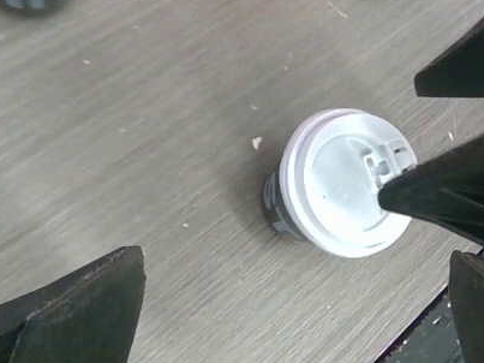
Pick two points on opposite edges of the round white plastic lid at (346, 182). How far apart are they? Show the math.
Real size ≈ 8.6 cm
Opposite edges: (339, 255), (354, 110)
Apparent size = √((354 − 339)² + (255 − 110)²) = 146 px
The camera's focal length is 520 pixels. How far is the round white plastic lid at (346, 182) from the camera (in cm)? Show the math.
Depth = focal length × real size ÷ apparent size = 520 × 8.6 ÷ 146 = 30.6 cm
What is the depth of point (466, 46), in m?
0.266
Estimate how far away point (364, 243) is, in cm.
30.8
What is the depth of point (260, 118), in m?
0.402
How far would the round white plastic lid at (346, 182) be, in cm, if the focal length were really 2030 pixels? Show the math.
Depth = focal length × real size ÷ apparent size = 2030 × 8.6 ÷ 146 = 119.6 cm
